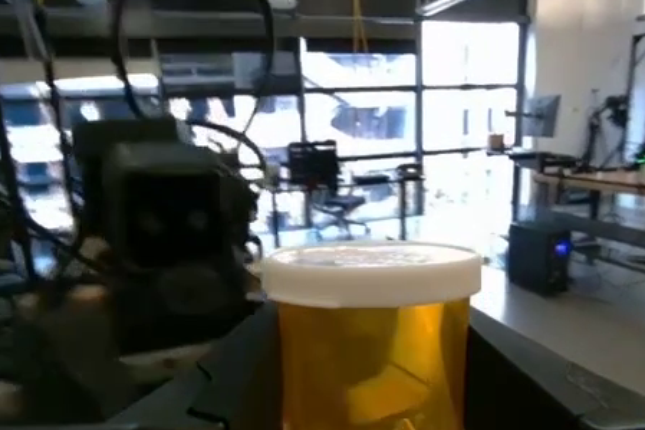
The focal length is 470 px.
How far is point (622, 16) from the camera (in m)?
3.989
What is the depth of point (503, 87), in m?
4.861
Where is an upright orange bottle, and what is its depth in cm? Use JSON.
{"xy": [369, 381], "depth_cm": 8.2}
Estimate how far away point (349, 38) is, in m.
4.410
